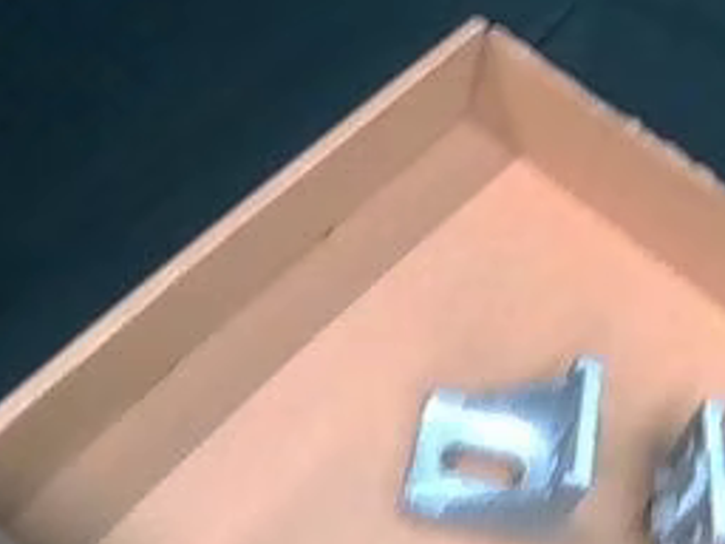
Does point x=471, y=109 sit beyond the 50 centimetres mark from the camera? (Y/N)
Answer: N.
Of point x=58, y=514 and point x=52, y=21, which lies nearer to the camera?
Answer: point x=58, y=514
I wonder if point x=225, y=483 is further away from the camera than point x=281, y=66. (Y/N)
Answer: N.
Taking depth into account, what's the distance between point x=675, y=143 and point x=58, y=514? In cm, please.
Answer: 22.7
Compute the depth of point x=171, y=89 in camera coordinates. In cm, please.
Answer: 36.3
